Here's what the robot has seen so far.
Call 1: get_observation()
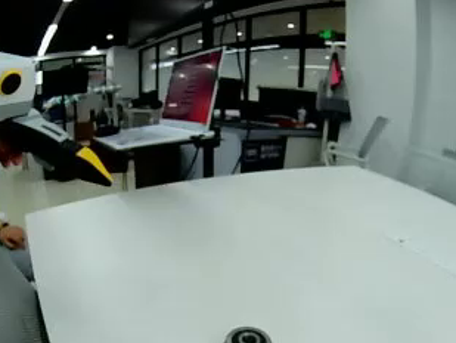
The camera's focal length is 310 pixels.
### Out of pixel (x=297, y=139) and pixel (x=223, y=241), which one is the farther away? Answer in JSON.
{"value": "pixel (x=297, y=139)"}

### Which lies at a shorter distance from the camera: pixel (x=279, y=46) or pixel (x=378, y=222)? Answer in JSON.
{"value": "pixel (x=378, y=222)"}

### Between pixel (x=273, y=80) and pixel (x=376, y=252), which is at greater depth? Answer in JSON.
{"value": "pixel (x=273, y=80)"}

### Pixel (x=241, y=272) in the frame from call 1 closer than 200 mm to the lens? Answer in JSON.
{"value": false}

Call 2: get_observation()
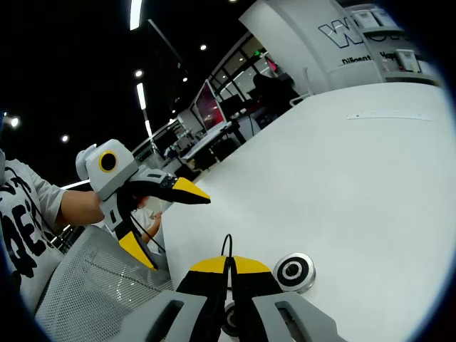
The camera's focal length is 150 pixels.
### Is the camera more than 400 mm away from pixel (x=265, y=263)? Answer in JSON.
{"value": false}

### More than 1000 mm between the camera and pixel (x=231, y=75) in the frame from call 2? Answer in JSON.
{"value": true}

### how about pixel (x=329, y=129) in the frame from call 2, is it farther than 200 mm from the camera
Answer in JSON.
{"value": true}

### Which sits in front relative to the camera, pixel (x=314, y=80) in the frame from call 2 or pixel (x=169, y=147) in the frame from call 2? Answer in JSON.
{"value": "pixel (x=314, y=80) in the frame from call 2"}

